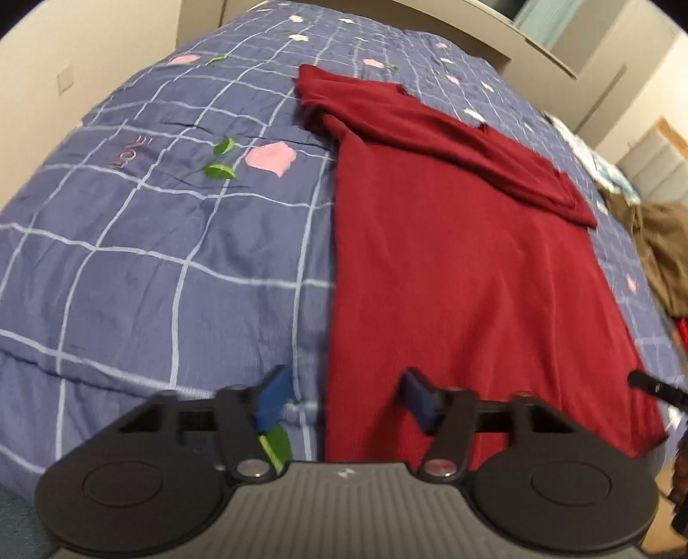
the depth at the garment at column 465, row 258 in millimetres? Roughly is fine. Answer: 229 millimetres
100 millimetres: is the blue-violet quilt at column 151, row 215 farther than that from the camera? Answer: Yes
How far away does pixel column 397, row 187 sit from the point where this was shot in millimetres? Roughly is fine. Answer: 254 millimetres
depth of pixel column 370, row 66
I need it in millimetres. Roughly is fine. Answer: 487 millimetres
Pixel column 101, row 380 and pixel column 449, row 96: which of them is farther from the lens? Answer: Pixel column 449, row 96
